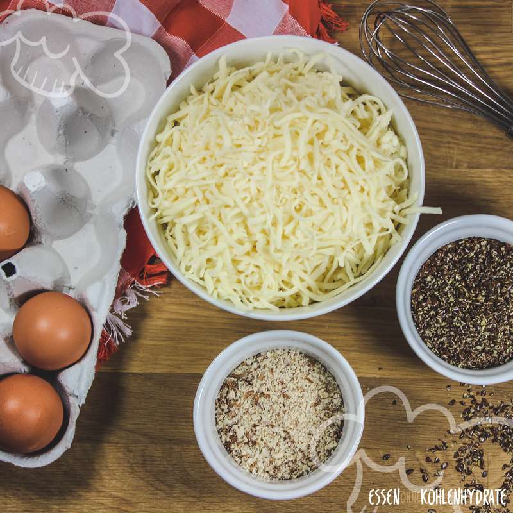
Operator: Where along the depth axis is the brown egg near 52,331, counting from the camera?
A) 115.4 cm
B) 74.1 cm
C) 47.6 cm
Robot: C
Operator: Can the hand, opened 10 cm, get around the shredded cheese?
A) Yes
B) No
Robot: B
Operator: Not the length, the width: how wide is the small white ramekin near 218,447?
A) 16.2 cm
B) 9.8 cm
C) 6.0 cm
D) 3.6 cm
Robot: B
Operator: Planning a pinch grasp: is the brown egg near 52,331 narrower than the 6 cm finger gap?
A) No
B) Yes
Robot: B
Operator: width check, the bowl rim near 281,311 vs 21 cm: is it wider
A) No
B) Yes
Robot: A
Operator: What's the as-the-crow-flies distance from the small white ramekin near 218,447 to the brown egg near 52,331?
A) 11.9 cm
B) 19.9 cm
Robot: A
